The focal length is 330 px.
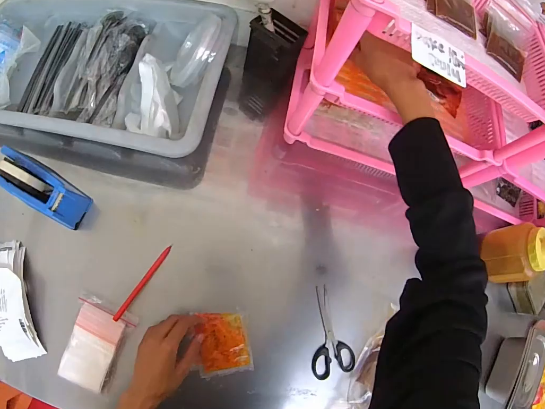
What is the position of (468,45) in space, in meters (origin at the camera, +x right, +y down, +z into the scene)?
(0.242, -0.189, 0.304)

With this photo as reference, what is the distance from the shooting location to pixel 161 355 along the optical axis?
0.34 metres

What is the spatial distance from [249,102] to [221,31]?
0.651 ft

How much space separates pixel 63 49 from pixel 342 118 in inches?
20.28

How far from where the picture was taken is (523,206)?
1.951 feet

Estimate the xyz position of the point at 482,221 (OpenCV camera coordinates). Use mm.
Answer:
(483, 33, 628)

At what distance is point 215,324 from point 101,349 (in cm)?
17.3

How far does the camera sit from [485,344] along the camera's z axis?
531 mm

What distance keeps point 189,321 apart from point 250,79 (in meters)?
0.42

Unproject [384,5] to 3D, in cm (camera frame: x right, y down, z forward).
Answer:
(9.5, -15.7, 21.3)

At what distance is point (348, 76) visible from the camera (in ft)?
1.38

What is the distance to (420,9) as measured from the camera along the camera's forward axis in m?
0.30

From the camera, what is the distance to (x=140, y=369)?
1.119 ft

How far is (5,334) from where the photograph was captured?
346mm

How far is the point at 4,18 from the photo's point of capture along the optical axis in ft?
1.32

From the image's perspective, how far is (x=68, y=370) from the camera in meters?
0.37
